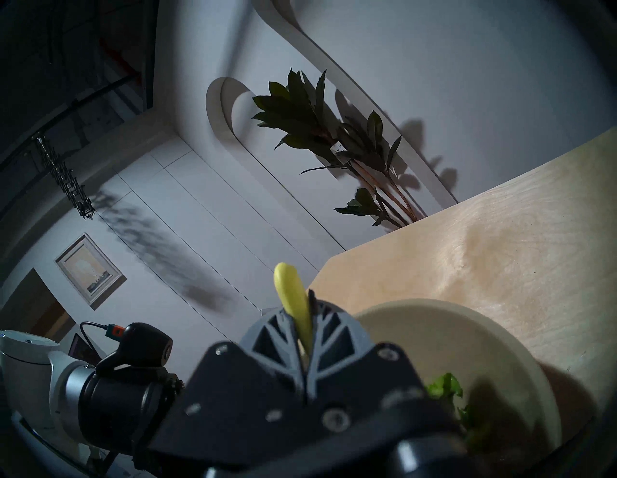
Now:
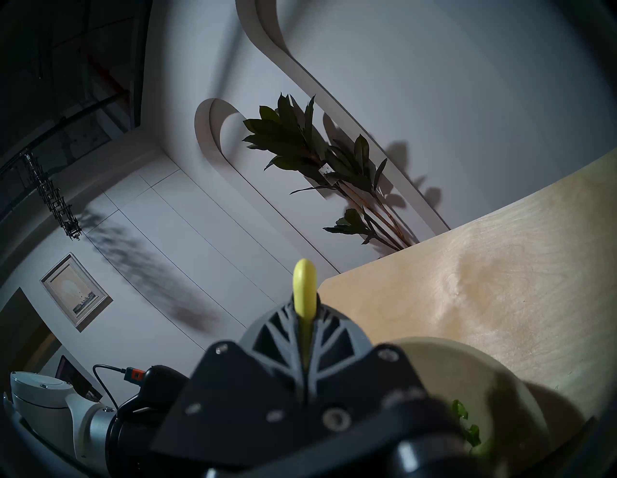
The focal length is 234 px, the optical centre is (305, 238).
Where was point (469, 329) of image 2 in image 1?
[472, 302]
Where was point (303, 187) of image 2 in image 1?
[314, 166]
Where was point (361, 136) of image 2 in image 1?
[374, 112]
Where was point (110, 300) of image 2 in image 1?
[124, 278]
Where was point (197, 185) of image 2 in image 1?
[209, 166]
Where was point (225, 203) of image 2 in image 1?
[237, 184]
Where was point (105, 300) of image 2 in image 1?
[119, 278]
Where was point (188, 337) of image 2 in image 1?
[199, 315]
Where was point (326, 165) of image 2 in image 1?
[338, 143]
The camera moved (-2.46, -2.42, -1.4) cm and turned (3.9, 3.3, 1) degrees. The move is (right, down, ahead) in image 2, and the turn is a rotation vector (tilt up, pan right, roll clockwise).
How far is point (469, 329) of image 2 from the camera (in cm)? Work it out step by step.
Same point in image 1: (472, 302)
Lens distortion: too large to triangulate
Estimated depth: about 24.1 cm
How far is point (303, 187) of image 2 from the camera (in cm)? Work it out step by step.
Same point in image 1: (314, 166)
Lens distortion: small
With the camera's turn undone = (314, 166) rotated by (-3.9, -3.3, -1) degrees = (299, 183)
Parallax in x = 299 - 303 = -4 px, too small to triangulate
Estimated depth: about 203.6 cm
